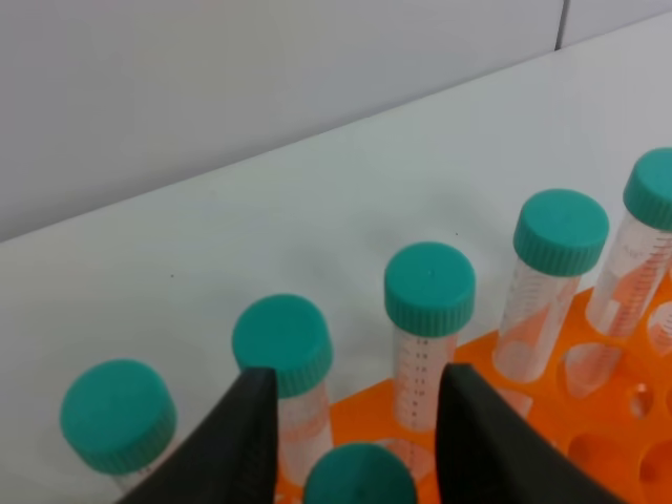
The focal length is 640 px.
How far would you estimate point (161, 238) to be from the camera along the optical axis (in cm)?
34.4

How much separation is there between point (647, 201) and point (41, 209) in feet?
1.030

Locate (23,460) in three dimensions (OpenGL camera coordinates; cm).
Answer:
(-12.5, -8.6, -25.9)

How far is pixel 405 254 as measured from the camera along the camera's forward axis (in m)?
0.153

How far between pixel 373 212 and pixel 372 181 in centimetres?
2.7

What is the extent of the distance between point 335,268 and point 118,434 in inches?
8.02

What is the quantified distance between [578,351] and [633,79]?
27.3cm

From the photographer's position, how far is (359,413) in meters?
0.198

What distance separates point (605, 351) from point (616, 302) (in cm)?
2.2

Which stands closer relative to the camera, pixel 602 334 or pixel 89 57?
pixel 602 334

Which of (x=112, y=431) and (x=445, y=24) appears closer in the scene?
(x=112, y=431)

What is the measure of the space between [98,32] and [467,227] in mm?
209

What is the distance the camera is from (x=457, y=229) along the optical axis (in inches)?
13.24

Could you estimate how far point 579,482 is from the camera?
0.077m

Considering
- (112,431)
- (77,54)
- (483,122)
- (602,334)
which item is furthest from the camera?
(483,122)

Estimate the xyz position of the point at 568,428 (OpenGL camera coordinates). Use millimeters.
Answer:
(74, -57, -203)

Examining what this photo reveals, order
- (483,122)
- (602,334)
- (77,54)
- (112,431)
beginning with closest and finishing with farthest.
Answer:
(112,431) < (602,334) < (77,54) < (483,122)

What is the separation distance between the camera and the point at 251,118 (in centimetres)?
38.3

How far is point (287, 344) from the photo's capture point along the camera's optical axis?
0.141 metres

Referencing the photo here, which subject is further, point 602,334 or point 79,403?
point 602,334

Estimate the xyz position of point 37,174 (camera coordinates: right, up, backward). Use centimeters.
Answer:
(-16.0, 3.9, -34.7)

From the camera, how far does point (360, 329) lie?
294 millimetres

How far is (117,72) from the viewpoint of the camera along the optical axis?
330 mm
